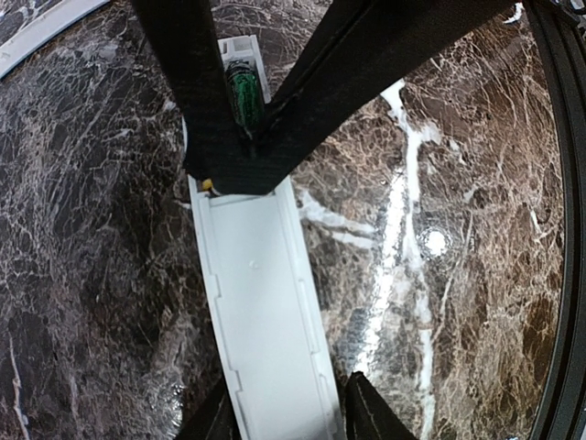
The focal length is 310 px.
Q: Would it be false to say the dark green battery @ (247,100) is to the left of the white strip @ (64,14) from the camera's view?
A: yes
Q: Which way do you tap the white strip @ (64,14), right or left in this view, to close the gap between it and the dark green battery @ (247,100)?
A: right
